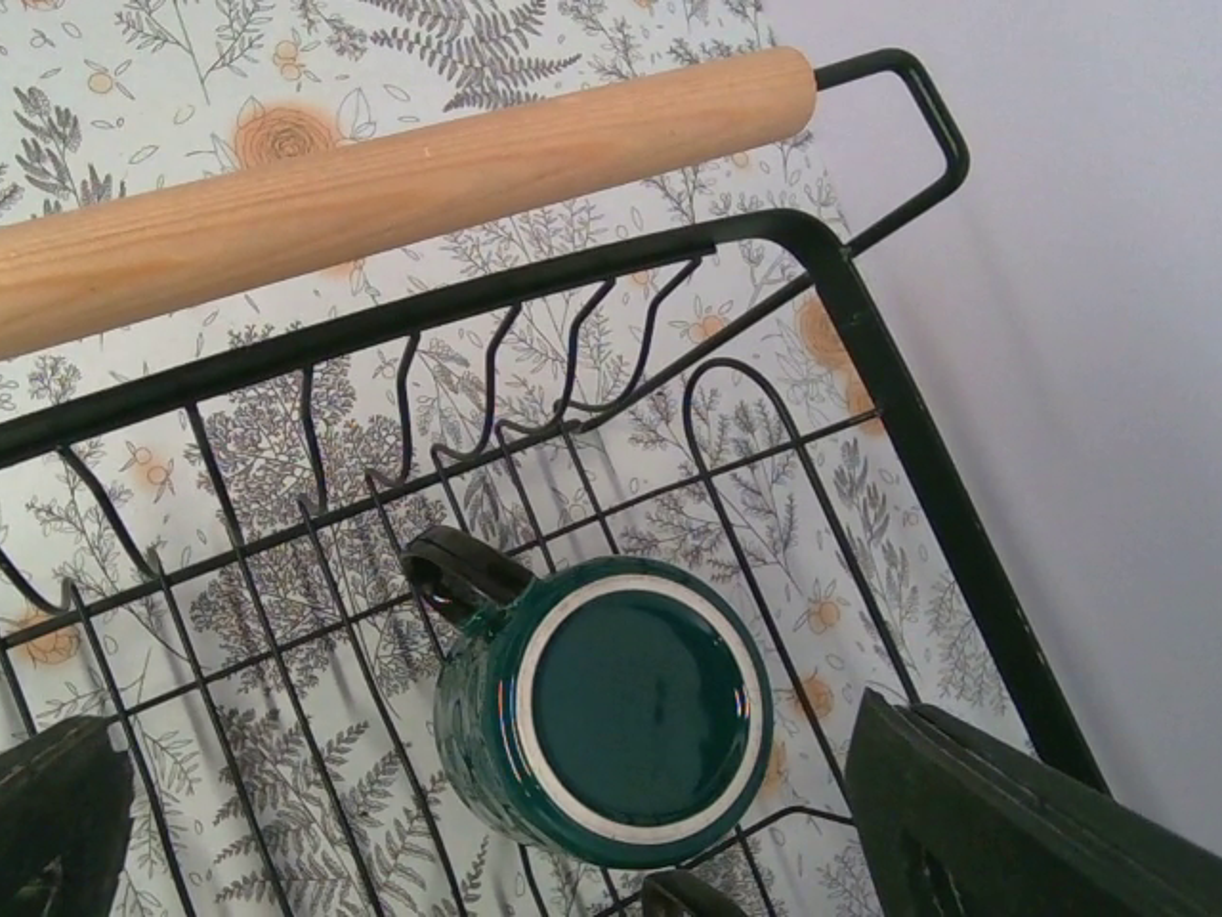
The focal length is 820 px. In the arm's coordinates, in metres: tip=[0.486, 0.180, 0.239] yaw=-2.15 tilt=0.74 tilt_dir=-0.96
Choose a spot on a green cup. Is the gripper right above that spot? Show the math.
Green cup: pixel (602, 686)
Where the gripper would land: (322, 691)
Offset right in the image ≈ 0.062 m
Offset up in the image ≈ 0.005 m
Image right, in the arm's axes = (cos(yaw), sin(yaw)) = (cos(-2.15), sin(-2.15)) = (-0.547, -0.837)
Image up, in the arm's axes = (-sin(yaw), cos(yaw)) = (0.837, -0.547)
Move = offset right × image right + offset up × image up = 0.062 × (-0.547, -0.837) + 0.005 × (0.837, -0.547) = (-0.030, -0.055) m
New position = tip + move = (0.486, 0.180) + (-0.030, -0.055) = (0.456, 0.125) m
Distance to move = √((-0.030)² + (-0.055)²) = 0.063 m
Lined up (within 0.02 m)? 0.063 ≥ 0.02, so no
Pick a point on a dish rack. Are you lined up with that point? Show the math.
Dish rack: pixel (545, 516)
Where the gripper would land: (322, 691)
Offset right in the image ≈ 0.088 m
Offset up in the image ≈ 0.071 m
Image right, in the arm's axes = (cos(yaw), sin(yaw)) = (cos(-2.15), sin(-2.15)) = (-0.547, -0.837)
Image up, in the arm's axes = (-sin(yaw), cos(yaw)) = (0.837, -0.547)
Move = offset right × image right + offset up × image up = 0.088 × (-0.547, -0.837) + 0.071 × (0.837, -0.547) = (0.011, -0.112) m
New position = tip + move = (0.486, 0.180) + (0.011, -0.112) = (0.497, 0.068) m
Distance to move = √(0.011² + (-0.112)²) = 0.113 m
Lined up (within 0.02 m)? 0.113 ≥ 0.02, so no
